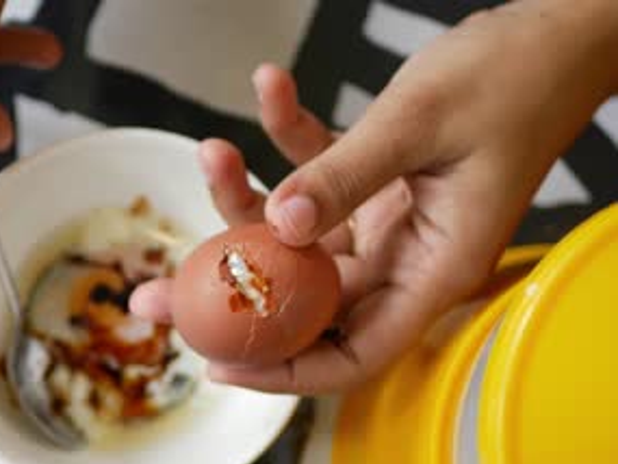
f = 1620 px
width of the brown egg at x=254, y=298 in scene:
2 inches
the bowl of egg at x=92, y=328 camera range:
25 inches
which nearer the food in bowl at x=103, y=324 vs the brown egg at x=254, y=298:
the brown egg
